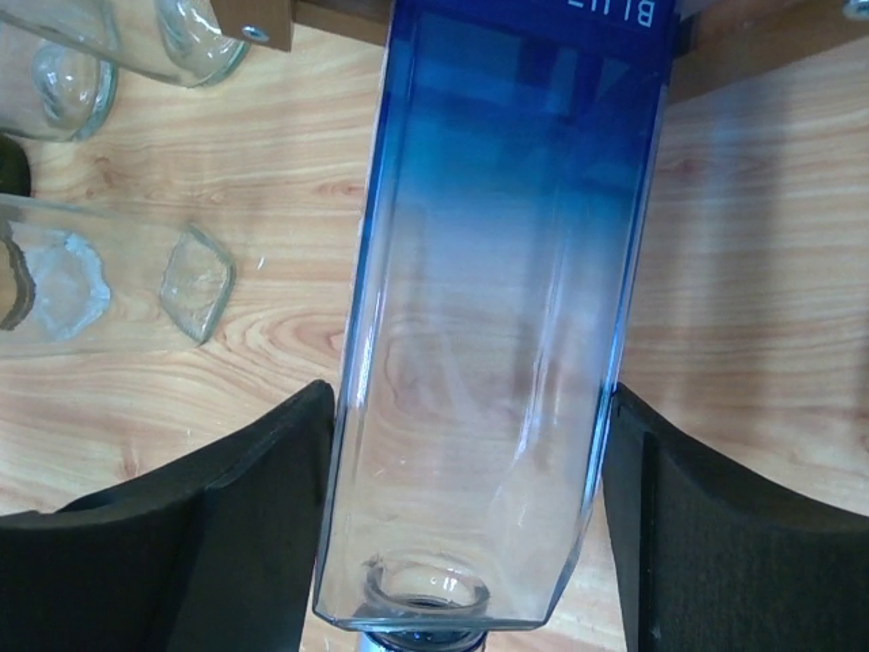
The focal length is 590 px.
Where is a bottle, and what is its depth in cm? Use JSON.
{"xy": [52, 277], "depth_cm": 31.2}
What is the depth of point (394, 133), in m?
0.116
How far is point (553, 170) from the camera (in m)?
0.122
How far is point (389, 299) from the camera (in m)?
0.121
